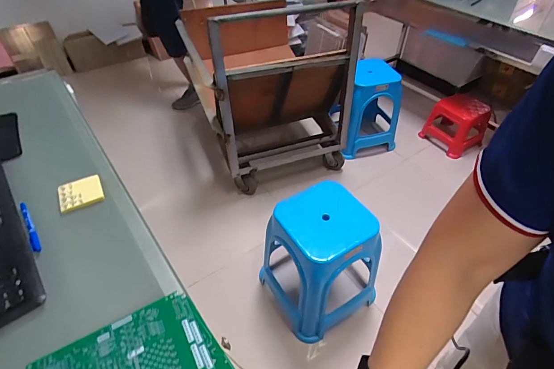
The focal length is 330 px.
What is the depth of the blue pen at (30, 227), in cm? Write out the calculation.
Edge pixels: (23, 202), (38, 253)
Real size parallel to the image plane ≈ 9.8 cm
Size in pixels = √((38 - 23)² + (253 - 202)²) = 53 px
Distance = focal length × real size / size in pixels = 330 × 9.8 / 53 = 61.0 cm
